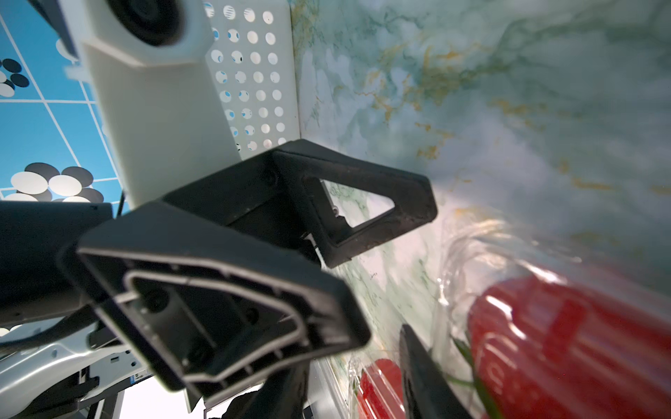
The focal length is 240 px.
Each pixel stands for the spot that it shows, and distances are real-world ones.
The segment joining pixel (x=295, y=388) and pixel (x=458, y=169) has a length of 9.3 cm.
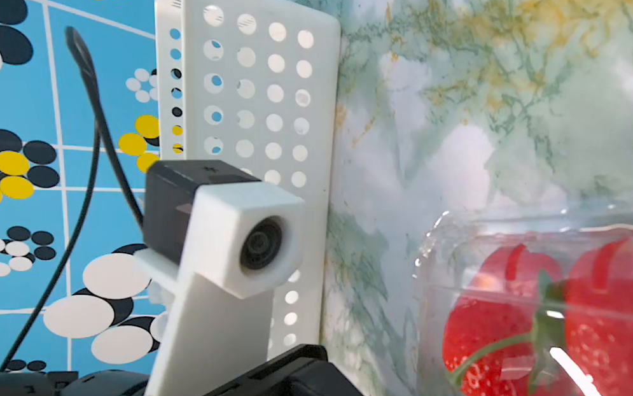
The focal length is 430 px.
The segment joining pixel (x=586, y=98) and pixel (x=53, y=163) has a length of 61.5 cm.
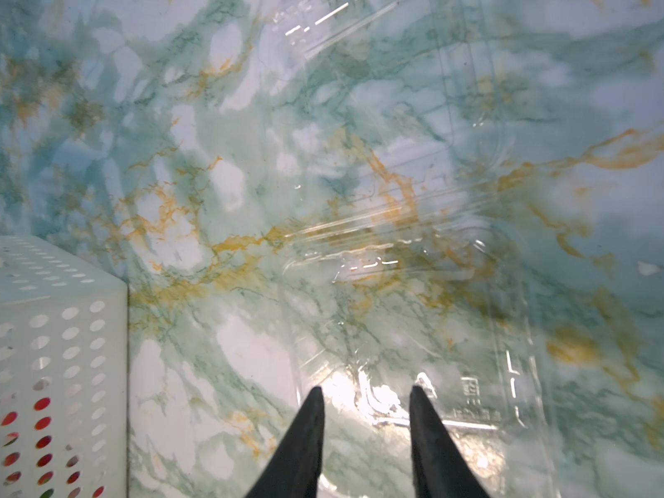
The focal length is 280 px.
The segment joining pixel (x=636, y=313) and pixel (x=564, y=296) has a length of 2.1 cm.
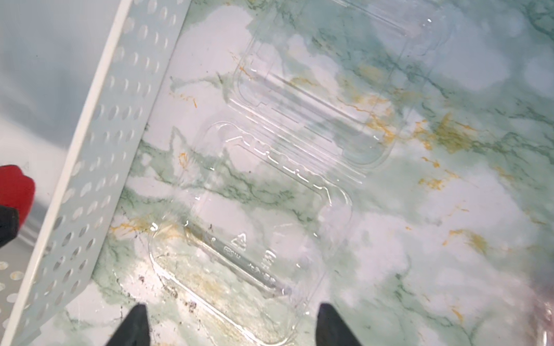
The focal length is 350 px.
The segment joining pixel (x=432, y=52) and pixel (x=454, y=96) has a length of 2.8 cm.
